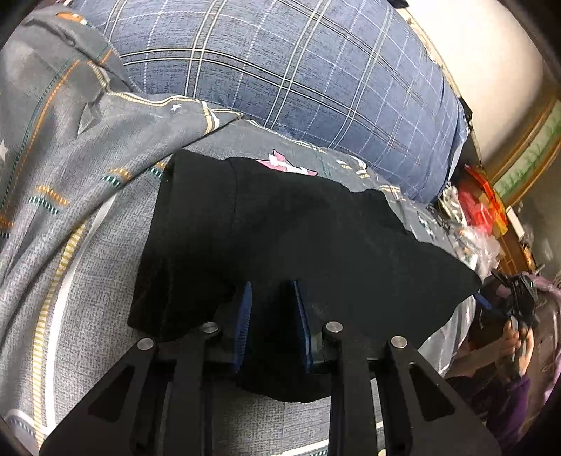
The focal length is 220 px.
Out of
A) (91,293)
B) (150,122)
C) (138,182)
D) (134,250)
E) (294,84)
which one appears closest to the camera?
(91,293)

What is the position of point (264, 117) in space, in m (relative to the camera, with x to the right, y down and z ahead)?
(-0.010, -0.201, 0.352)

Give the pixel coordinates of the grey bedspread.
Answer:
(53,147)

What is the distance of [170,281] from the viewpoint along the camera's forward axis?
0.340 feet

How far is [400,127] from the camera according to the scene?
17.19 inches

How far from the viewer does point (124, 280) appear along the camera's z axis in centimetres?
11.3

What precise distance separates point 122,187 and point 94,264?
2.42 inches

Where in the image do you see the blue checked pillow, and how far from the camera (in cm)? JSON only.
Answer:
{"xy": [298, 81], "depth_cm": 31.0}

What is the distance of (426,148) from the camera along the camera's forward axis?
1.674 feet

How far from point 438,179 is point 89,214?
963 mm

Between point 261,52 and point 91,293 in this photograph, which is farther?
point 261,52

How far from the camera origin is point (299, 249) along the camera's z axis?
145mm

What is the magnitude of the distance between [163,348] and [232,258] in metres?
0.066

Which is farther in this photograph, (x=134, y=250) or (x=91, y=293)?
(x=134, y=250)

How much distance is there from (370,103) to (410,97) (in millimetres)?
152

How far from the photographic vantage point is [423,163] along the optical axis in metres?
0.546

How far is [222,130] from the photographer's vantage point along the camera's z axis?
0.843 ft

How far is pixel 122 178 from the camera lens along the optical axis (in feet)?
0.440

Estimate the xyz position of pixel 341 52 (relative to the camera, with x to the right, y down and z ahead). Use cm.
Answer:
(13.3, -33.0, 28.5)
